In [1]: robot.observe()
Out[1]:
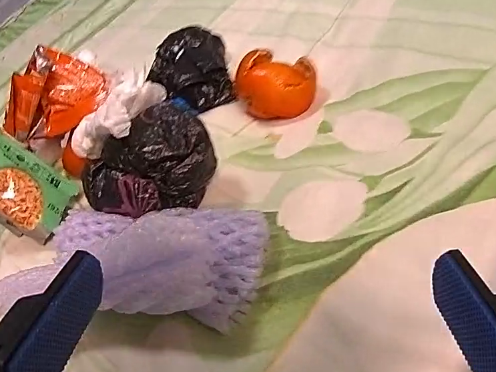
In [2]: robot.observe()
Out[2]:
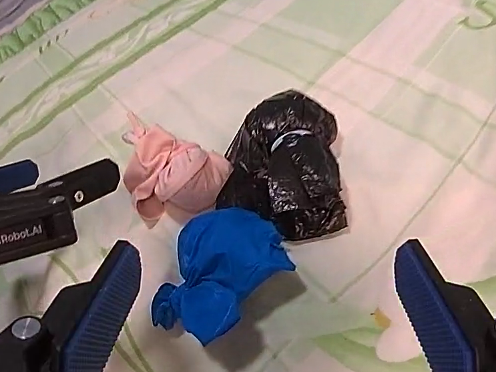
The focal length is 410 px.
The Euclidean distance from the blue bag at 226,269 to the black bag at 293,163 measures 8 centimetres.
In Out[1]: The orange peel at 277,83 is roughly 6 centimetres across.
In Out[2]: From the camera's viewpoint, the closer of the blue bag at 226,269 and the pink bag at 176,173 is the blue bag.
